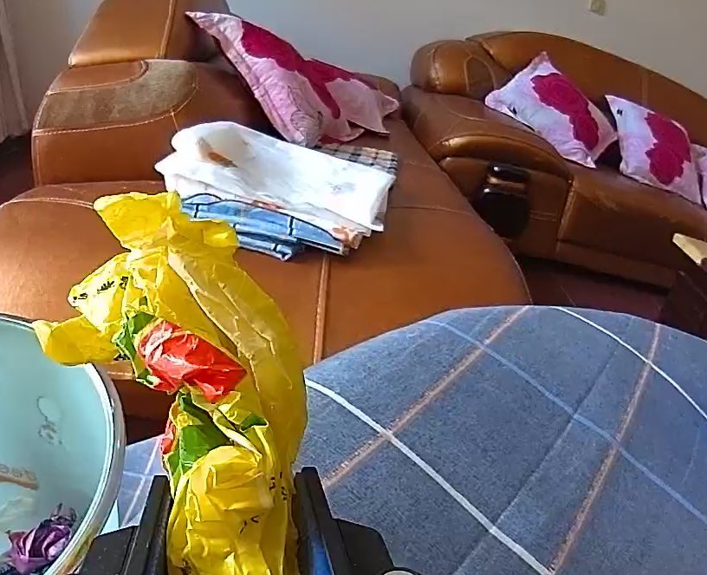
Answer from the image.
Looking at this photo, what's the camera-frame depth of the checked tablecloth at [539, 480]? 0.2 meters
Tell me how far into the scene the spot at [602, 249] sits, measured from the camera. 1.8 meters
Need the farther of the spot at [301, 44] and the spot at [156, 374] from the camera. the spot at [301, 44]
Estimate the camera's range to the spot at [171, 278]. 0.1 meters
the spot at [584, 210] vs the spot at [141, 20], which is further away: the spot at [584, 210]
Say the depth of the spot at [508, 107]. 2.0 meters
